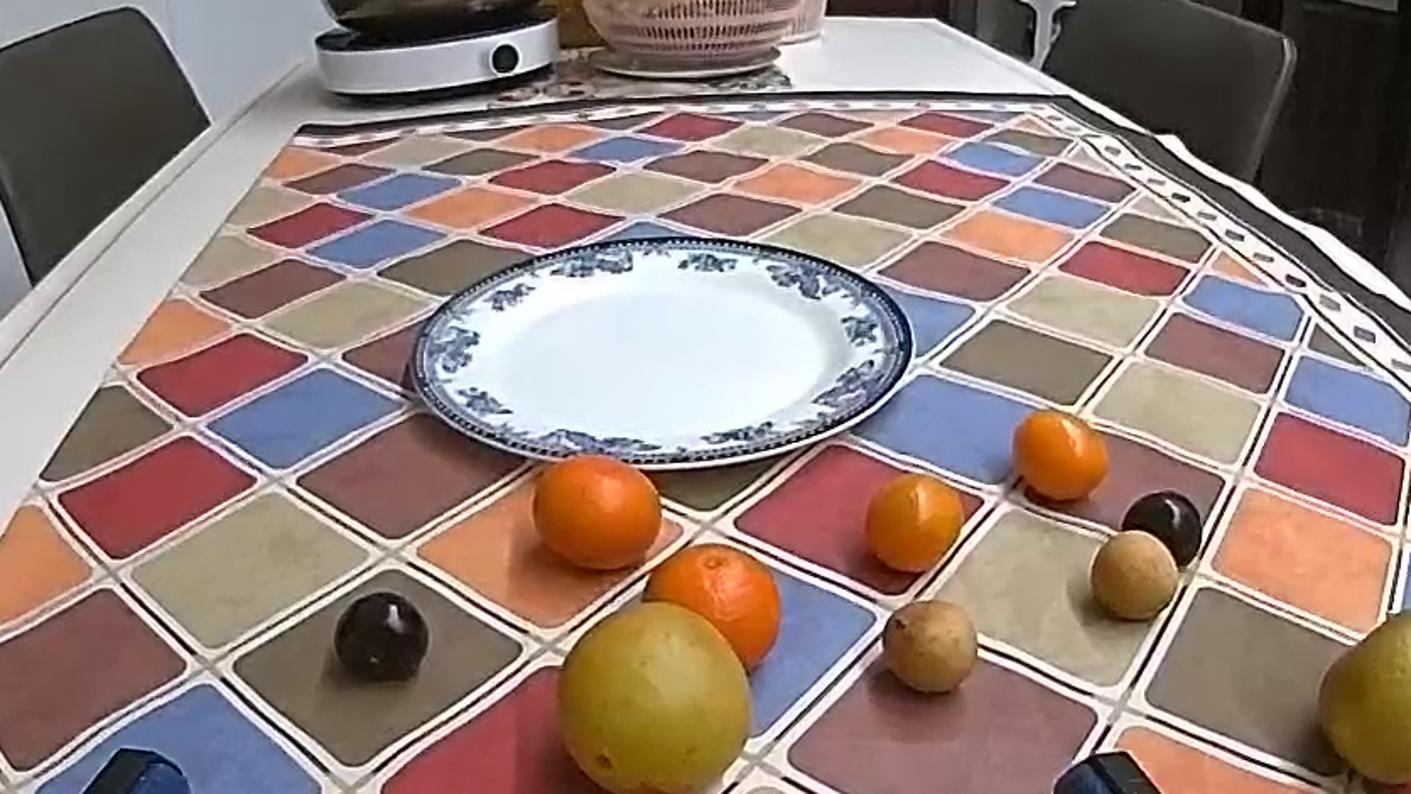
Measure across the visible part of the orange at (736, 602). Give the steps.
Actual size ≈ 3.7 cm
Edge pixels: (667, 557), (779, 631)
Size in pixels = √((779 - 667)² + (631 - 557)²) = 134 px
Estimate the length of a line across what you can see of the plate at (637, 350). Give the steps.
Actual size ≈ 21.8 cm
Edge pixels: (412, 352), (912, 352)
Size in pixels = 912 - 412 = 500 px
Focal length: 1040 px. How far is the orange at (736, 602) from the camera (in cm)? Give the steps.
Depth = focal length × actual size / size in pixels = 1040 × 3.7 / 134 = 28.7 cm
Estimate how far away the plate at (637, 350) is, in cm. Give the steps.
Depth = focal length × actual size / size in pixels = 1040 × 21.8 / 500 = 45.3 cm
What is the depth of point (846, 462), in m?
0.38
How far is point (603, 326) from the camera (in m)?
0.48
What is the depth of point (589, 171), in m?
0.71
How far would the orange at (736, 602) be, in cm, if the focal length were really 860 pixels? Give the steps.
Depth = focal length × actual size / size in pixels = 860 × 3.7 / 134 = 23.7 cm
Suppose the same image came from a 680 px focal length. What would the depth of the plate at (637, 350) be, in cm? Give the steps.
Depth = focal length × actual size / size in pixels = 680 × 21.8 / 500 = 29.6 cm
